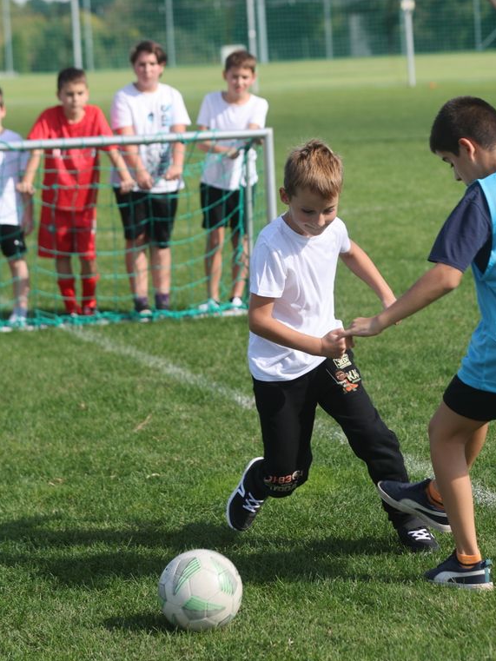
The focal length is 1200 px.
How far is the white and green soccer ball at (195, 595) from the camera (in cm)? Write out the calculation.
Opposite edges: (158, 589), (242, 589)
Physical size ≈ 27.3 cm
Apparent size = 242 − 158 = 84 px
Depth = focal length × physical size ÷ apparent size = 1200 × 27.3 ÷ 84 = 390.0 cm
